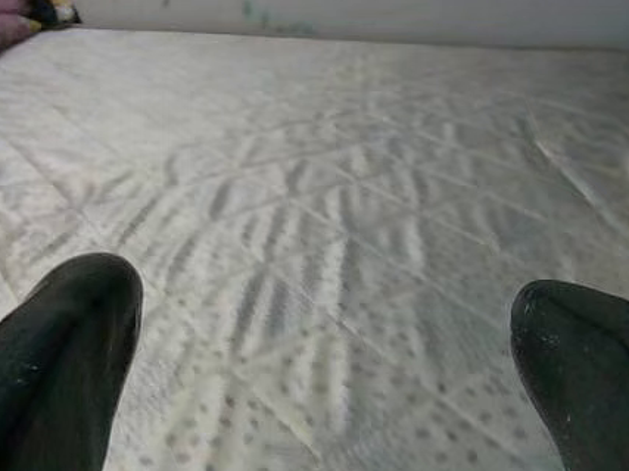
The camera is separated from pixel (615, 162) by 789mm.
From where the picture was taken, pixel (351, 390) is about 411mm away.
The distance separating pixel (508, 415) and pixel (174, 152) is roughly 527mm.
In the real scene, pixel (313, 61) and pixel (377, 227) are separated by 665mm, point to point.
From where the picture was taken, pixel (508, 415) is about 399mm away.
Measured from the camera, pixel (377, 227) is 613mm away.
